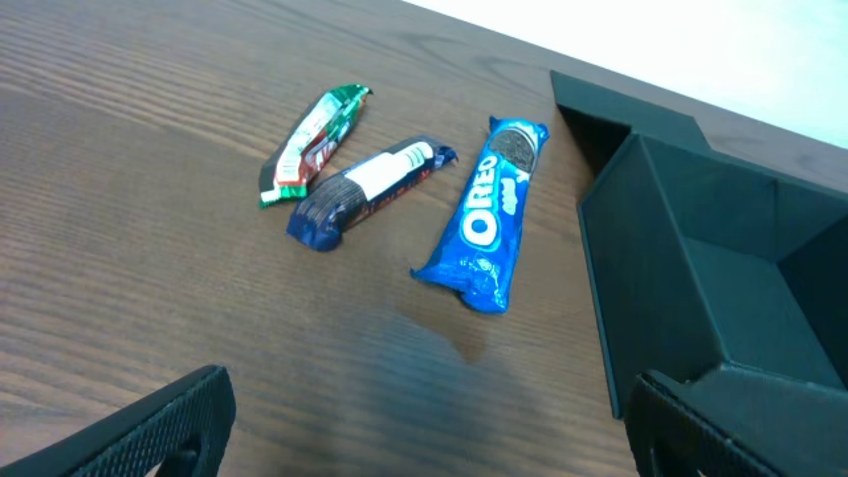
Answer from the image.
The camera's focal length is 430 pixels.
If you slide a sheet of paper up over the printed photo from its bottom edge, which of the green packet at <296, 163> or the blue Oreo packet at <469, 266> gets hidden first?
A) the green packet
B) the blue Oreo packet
B) the blue Oreo packet
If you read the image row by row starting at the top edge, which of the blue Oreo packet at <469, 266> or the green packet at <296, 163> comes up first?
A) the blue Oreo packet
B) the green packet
B) the green packet
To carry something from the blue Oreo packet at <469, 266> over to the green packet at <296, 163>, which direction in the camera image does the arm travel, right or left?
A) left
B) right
A) left
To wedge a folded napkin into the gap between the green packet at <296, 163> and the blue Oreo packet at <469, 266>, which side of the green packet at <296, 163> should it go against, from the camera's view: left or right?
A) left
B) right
B) right
